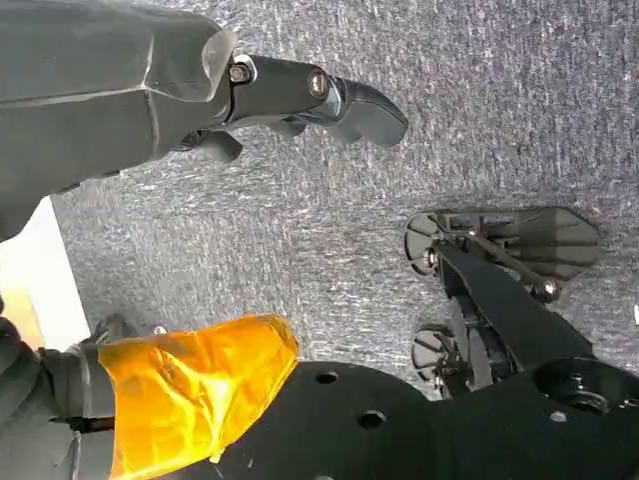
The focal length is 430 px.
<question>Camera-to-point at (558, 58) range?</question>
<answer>In this image, the depth of the point at (558, 58) is roughly 0.519 m.</answer>
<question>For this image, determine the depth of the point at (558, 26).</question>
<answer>From the viewpoint of this photo, the point at (558, 26) is 0.512 m away.</answer>
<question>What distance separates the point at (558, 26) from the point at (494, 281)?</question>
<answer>Straight-line distance, the point at (558, 26) to the point at (494, 281): 0.331 m.</answer>
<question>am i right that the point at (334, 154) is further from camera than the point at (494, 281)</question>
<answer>yep</answer>
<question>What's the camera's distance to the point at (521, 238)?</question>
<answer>The camera sees the point at (521, 238) at a depth of 0.575 m.</answer>
